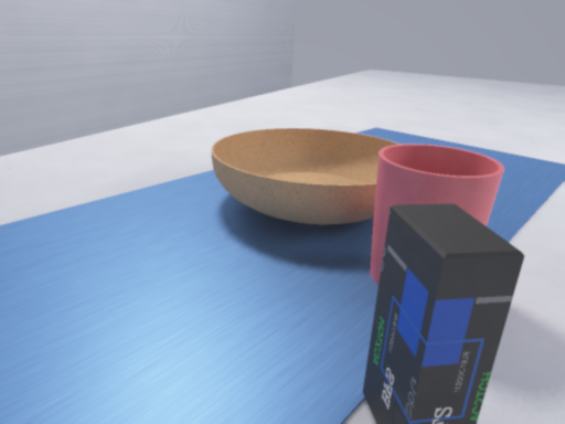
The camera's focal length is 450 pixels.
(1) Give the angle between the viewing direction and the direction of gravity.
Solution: 67 deg
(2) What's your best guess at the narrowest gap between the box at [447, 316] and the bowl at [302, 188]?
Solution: 101 millimeters
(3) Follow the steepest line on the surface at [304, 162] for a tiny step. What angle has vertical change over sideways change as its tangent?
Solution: 39 deg
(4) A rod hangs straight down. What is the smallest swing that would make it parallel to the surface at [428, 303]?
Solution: 0 deg
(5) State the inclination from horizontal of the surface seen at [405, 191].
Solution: 87 deg
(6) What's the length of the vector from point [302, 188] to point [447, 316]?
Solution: 135 millimeters
